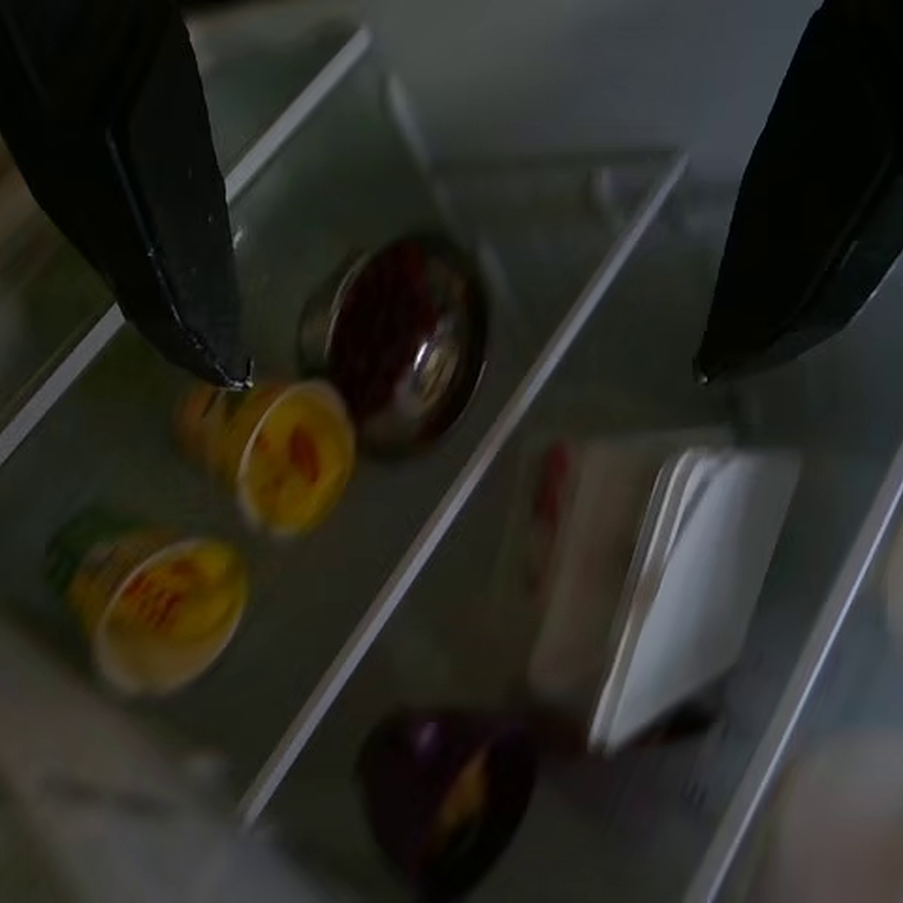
[request] Check whether the width of the yellow cup at (157, 597) is under 6 centimetres. Return a boolean.
[reply] false
[request] Tell me how far into the scene the yellow cup at (157, 597) sits, measured from the camera.
[reply] about 45.8 centimetres
